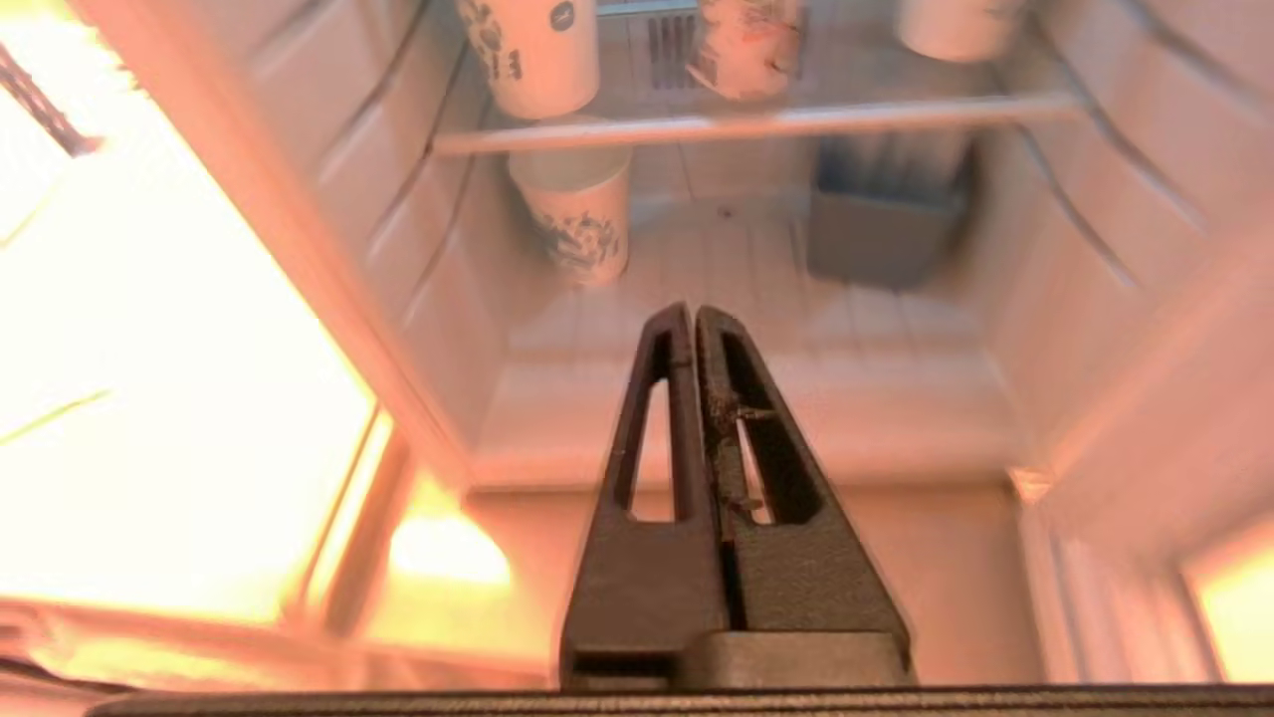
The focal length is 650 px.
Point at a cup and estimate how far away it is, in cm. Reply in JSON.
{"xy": [532, 36], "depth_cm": 28.1}
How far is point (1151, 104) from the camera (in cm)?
23.2
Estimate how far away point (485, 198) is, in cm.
37.4
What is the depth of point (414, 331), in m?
0.307
